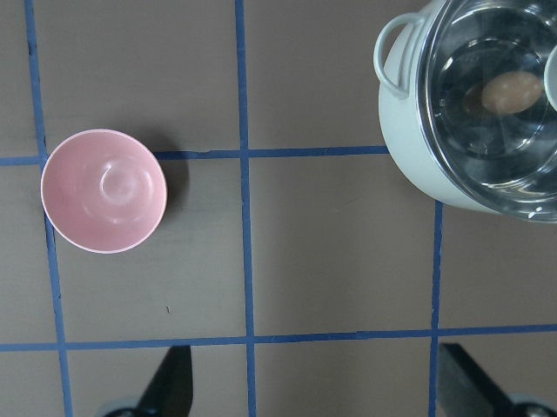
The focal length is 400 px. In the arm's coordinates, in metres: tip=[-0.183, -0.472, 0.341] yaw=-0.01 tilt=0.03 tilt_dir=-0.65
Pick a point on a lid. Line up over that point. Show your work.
Lid: at (488, 115)
Spot straight below the gripper: (285, 223)
Error right in the image ≈ 0.226 m
Error up in the image ≈ 0.126 m
Image right, in the arm's axes = (cos(yaw), sin(yaw)) = (cos(-0.01), sin(-0.01)) = (1.000, -0.010)
Image up, in the arm's axes = (-sin(yaw), cos(yaw)) = (0.010, 1.000)
Move = error right * image right + error up * image up = 0.226 * (1.000, -0.010) + 0.126 * (0.010, 1.000) = (0.227, 0.124) m
Goal = tip + move = (-0.183, -0.472) + (0.227, 0.124) = (0.044, -0.348) m
Length of the move = sqrt(0.227^2 + 0.124^2) = 0.259 m
Already lined up (within 0.02 m)? 0.259 >= 0.02, so no
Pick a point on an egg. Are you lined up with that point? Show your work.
Egg: at (513, 91)
Spot straight below the gripper: (285, 223)
Error right in the image ≈ 0.233 m
Error up in the image ≈ 0.146 m
Image right, in the arm's axes = (cos(yaw), sin(yaw)) = (cos(-0.01), sin(-0.01)) = (1.000, -0.010)
Image up, in the arm's axes = (-sin(yaw), cos(yaw)) = (0.010, 1.000)
Move = error right * image right + error up * image up = 0.233 * (1.000, -0.010) + 0.146 * (0.010, 1.000) = (0.234, 0.144) m
Goal = tip + move = (-0.183, -0.472) + (0.234, 0.144) = (0.051, -0.328) m
Length of the move = sqrt(0.234^2 + 0.144^2) = 0.275 m
Lined up (within 0.02 m)? 0.275 >= 0.02, so no
